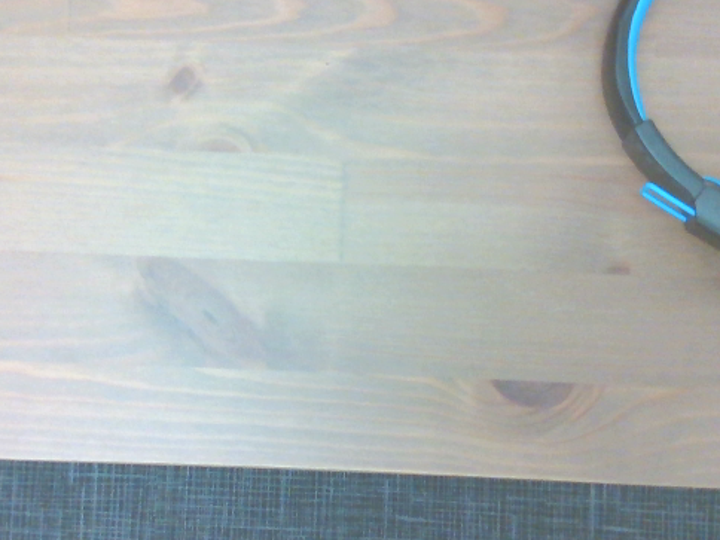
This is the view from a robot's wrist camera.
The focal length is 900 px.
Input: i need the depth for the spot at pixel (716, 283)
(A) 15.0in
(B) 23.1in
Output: (A) 15.0in
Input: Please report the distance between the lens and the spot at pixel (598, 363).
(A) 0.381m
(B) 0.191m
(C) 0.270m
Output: (A) 0.381m
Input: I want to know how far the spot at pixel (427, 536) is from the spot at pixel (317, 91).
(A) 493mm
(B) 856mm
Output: (B) 856mm
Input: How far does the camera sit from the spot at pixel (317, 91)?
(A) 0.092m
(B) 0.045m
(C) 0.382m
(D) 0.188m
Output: (C) 0.382m
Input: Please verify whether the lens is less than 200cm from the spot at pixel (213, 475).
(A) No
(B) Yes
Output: (B) Yes
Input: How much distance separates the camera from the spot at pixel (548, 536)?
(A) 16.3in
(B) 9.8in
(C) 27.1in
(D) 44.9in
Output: (D) 44.9in
